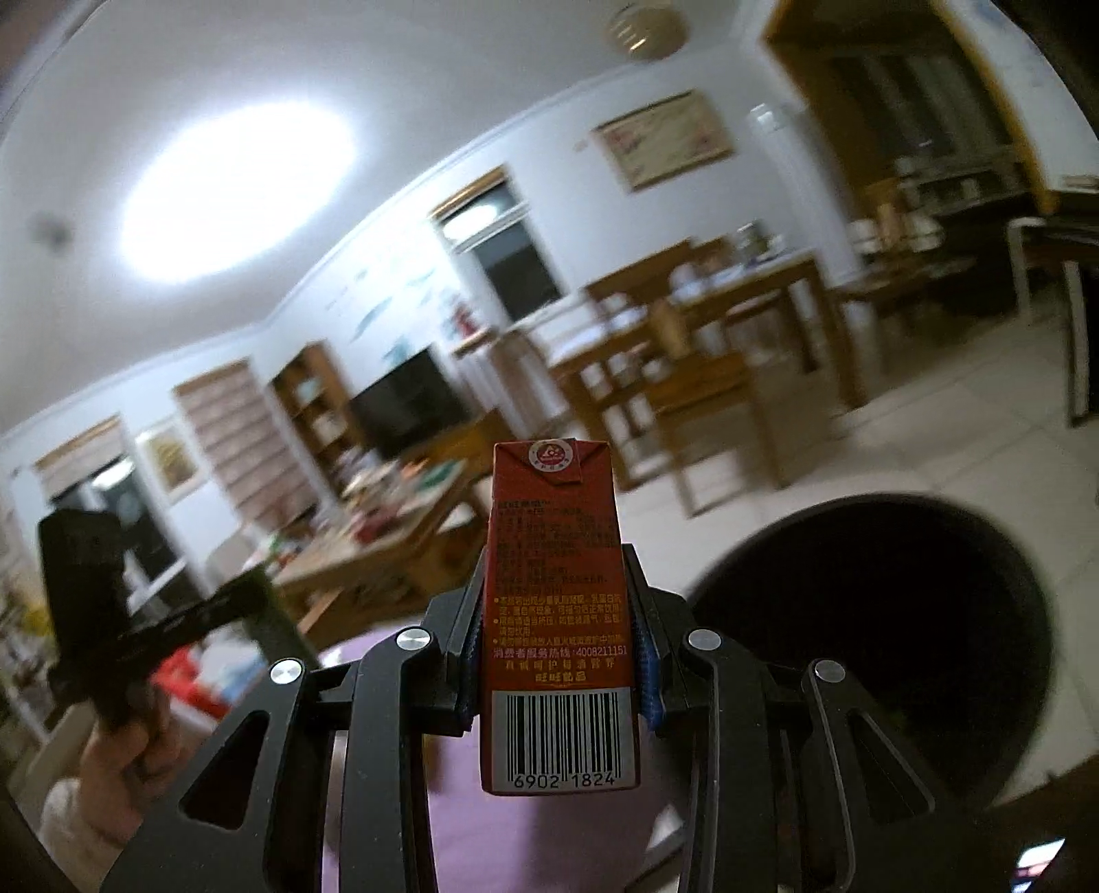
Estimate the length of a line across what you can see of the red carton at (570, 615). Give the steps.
Physical size: about 3.4 cm
Edge pixels: (483, 620), (628, 613)
Size in the image = sqrt((628 - 483)^2 + (620 - 613)^2) = 145 px
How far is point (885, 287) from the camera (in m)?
1.820
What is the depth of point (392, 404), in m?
3.946
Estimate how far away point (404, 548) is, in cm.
195.4
